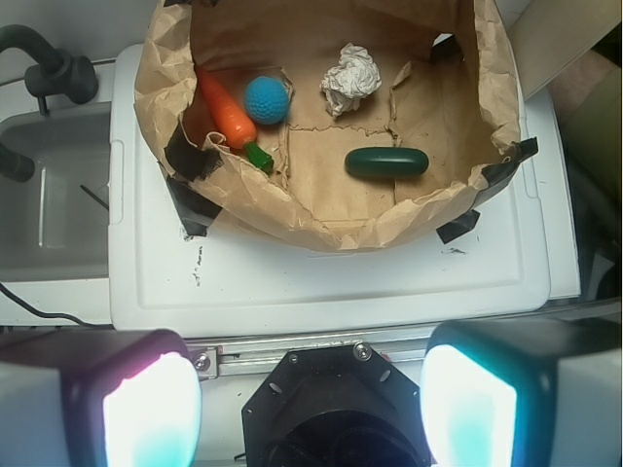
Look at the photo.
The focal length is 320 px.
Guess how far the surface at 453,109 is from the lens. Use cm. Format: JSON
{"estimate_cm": 29.4}
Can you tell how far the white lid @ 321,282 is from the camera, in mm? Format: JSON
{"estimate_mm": 289}
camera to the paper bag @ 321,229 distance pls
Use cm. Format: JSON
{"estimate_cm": 16.7}
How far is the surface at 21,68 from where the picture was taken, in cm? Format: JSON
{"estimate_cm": 33.1}
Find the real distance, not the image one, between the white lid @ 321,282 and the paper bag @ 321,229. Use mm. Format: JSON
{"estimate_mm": 131}
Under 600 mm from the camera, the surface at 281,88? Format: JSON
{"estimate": true}
